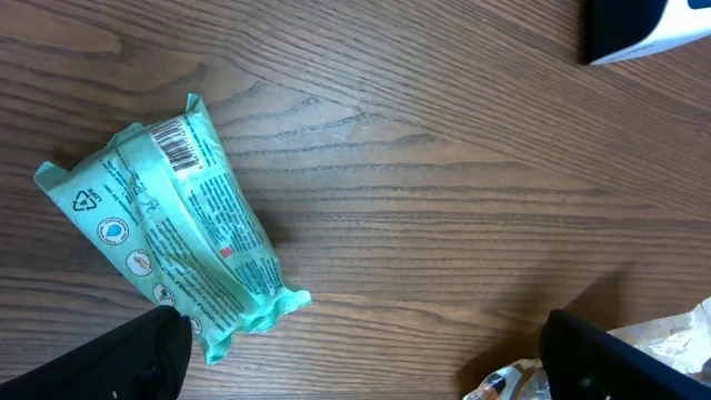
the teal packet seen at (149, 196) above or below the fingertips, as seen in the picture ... Above.
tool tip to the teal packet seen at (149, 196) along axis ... 78 mm.
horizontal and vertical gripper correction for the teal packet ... Left: 94 mm / up: 2 mm.
